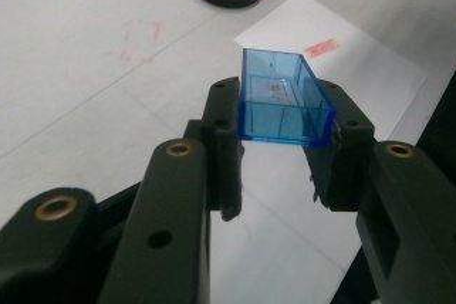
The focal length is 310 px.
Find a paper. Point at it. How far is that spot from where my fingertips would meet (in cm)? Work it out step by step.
Where the fingertips would meet: pixel (265, 120), depth ≈ 10.8 cm
Paper: pixel (380, 78), depth ≈ 26.8 cm
Ahead = object depth − fingertip depth = 26.8 − 10.8 = 16.0 cm
Right of the fingertips ≈ 10.7 cm
Down from the fingertips ≈ -4.3 cm
Straight-line distance = √(ahead² + right² + down²) = √(16.0² + 10.7² + (-4.3)²) = 19.7 cm
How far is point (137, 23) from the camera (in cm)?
25.5
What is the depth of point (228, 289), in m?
0.167
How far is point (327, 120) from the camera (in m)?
0.086
